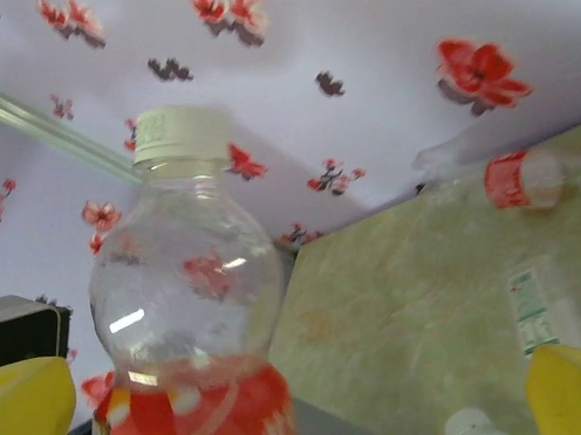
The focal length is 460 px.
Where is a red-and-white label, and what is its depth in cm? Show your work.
Location: (504, 188)
Edge pixels: (504, 156), (508, 207)
Size in pixels = sqrt((508 - 504)^2 + (207 - 156)^2) = 51 px
Physical size ≈ 5.4 cm
Depth = focal length * physical size / size in pixels = 460 * 5.4 / 51 = 48.7 cm
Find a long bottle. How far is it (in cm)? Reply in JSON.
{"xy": [186, 290], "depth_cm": 12.9}
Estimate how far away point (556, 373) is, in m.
0.083
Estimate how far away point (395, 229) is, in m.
0.698
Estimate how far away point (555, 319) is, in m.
0.347
